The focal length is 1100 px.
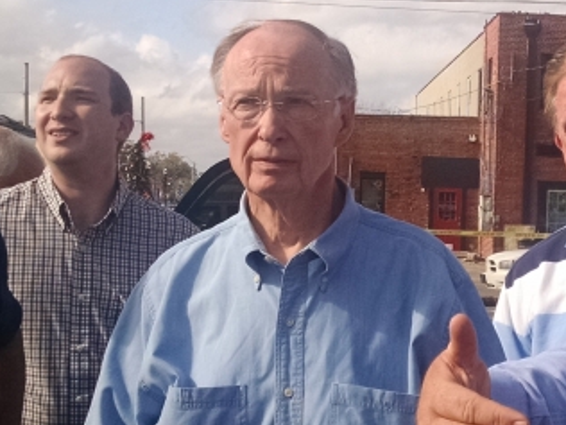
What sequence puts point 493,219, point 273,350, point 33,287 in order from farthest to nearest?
1. point 493,219
2. point 33,287
3. point 273,350

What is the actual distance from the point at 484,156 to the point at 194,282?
33907 mm

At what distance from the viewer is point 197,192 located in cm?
613

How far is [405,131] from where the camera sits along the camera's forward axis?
125 feet

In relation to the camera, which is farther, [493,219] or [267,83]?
[493,219]

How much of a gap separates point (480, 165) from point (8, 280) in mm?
34231

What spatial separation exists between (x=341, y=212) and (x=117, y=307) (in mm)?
1287

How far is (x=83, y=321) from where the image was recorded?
11.8 ft

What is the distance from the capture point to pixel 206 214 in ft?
20.7

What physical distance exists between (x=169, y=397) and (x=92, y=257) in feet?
4.39

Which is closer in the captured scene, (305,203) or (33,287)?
(305,203)

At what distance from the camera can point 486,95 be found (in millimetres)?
36248

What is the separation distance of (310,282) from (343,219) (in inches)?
7.0

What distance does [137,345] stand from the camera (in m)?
2.64

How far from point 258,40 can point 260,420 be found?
0.88 meters

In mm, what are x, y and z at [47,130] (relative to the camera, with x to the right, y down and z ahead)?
(-769, -267, 3791)

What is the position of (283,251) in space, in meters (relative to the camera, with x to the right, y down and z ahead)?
(0.01, 0.09, 2.57)

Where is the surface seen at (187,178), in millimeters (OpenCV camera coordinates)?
(-3526, -1242, 42429)

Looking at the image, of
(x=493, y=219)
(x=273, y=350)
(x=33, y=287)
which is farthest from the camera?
(x=493, y=219)

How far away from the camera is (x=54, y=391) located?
3520 mm

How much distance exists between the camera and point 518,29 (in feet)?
113

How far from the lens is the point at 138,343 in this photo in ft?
8.64
